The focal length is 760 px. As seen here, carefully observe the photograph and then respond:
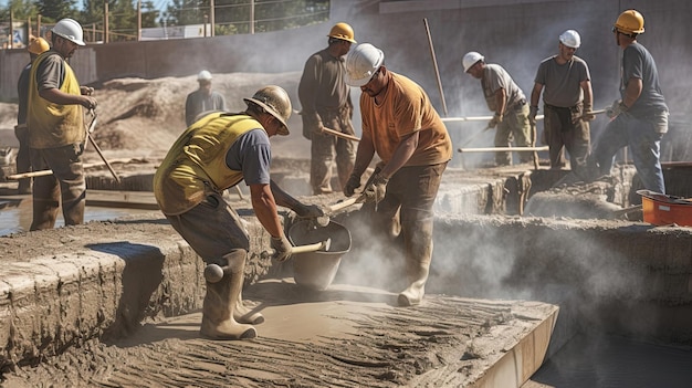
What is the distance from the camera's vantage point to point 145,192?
446 inches

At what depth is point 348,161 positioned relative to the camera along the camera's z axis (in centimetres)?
814

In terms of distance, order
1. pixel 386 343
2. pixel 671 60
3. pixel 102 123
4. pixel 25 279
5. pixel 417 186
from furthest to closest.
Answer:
pixel 102 123 → pixel 671 60 → pixel 417 186 → pixel 386 343 → pixel 25 279

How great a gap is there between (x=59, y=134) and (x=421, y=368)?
3836mm

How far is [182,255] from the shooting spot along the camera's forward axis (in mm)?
4738

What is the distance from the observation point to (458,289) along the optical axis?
585 centimetres

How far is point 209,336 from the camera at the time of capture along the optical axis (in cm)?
432

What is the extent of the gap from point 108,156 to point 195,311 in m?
12.8

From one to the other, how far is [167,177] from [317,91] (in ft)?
13.1

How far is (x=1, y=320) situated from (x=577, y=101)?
271 inches

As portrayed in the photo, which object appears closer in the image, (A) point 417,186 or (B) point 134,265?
(B) point 134,265

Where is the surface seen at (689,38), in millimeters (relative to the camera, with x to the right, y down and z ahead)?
(6121, -2780, 13500)

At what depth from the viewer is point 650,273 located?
5.29m

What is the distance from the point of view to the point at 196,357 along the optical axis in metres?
4.02

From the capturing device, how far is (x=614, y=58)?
14.3 meters

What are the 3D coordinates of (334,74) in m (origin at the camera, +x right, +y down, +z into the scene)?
(-0.12, -1.24, 7.88)

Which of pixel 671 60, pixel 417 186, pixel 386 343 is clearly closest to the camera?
pixel 386 343

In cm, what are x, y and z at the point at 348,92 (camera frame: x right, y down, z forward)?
(3, -109, 808)

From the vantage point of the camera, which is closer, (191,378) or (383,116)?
(191,378)

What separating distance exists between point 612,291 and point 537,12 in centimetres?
1075

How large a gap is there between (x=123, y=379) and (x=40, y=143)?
309 cm

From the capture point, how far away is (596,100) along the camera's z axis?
46.8ft

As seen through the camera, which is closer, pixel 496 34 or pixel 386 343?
pixel 386 343
